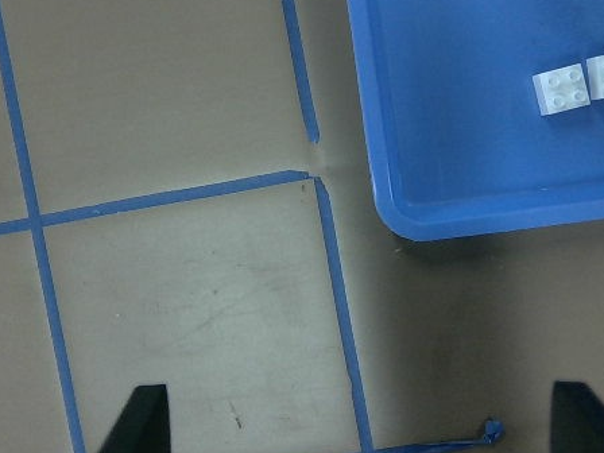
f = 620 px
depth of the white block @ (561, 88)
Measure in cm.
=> Roughly 47 cm.
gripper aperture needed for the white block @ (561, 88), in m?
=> Roughly 0.04 m.
